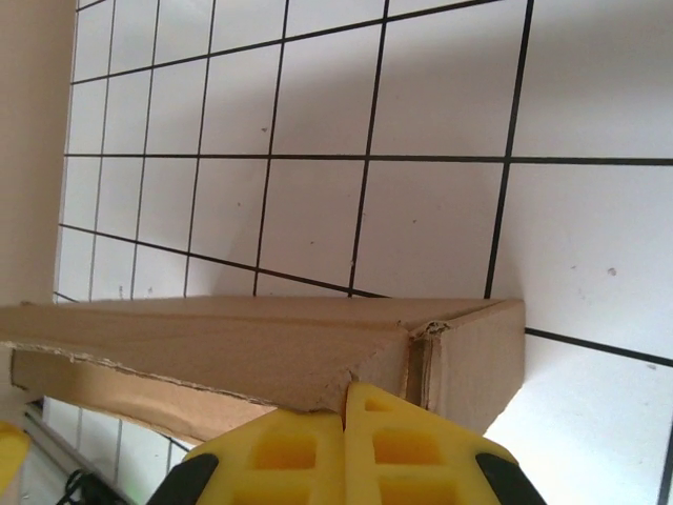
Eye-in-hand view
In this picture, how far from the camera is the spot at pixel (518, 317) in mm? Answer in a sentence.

From the viewpoint of this photo, the spot at pixel (518, 317) is 228 millimeters away.

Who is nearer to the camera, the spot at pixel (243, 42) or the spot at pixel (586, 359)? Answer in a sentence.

Checking the spot at pixel (243, 42) against the spot at pixel (586, 359), the one with less depth is the spot at pixel (586, 359).

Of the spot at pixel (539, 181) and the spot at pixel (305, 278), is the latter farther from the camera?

yes

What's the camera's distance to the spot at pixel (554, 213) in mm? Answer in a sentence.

The camera sees the spot at pixel (554, 213) at a depth of 237 millimeters.

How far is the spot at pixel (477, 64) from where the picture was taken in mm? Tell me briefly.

The depth of the spot at pixel (477, 64) is 262 millimeters.

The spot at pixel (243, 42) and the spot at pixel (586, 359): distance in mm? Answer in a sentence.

The Euclidean distance from the spot at pixel (243, 42) to the spot at pixel (586, 359) measures 375 millimeters.

